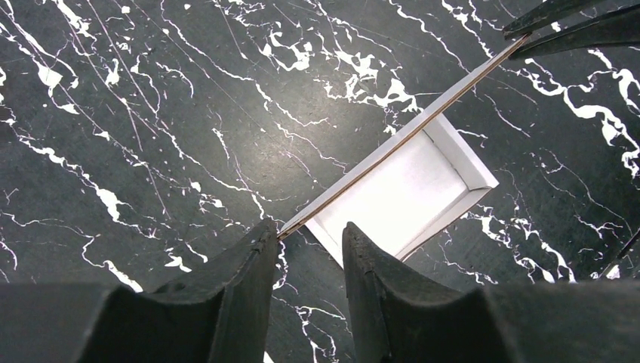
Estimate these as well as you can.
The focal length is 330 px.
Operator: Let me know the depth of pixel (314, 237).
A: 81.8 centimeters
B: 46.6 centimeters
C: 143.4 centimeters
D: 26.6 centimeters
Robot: D
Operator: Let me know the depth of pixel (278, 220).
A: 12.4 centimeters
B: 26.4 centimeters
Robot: B
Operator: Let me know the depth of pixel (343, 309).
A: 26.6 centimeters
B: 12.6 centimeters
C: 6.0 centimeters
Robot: A
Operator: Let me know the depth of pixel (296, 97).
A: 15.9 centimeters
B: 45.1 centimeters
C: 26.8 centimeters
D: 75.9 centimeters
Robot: C
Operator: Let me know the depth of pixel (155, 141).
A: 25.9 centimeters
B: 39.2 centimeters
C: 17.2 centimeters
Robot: A
